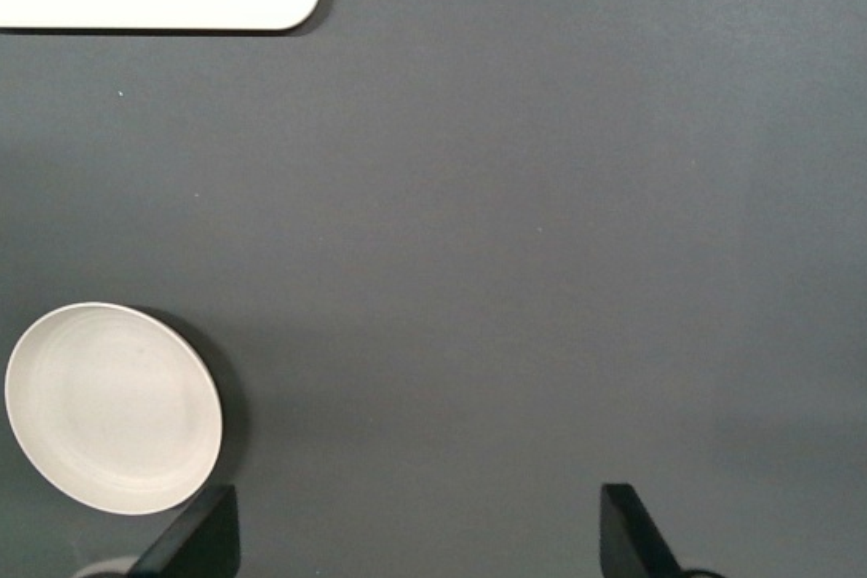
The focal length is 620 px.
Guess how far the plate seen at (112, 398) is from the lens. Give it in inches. 21.8 inches.
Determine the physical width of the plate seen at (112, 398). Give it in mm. 193 millimeters.
